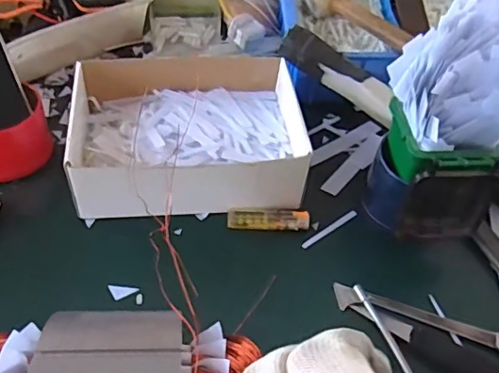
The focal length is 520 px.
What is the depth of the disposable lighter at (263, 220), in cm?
55.3
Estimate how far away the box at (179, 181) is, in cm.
58.3
